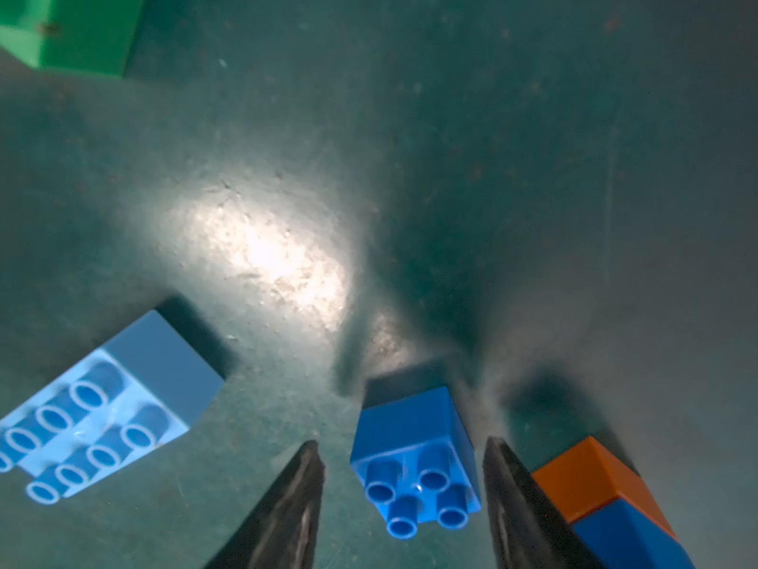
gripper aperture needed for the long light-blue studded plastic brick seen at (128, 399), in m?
0.033 meters
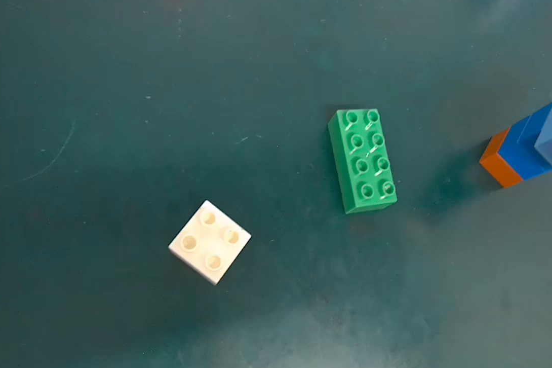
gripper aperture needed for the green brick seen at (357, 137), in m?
0.034 meters
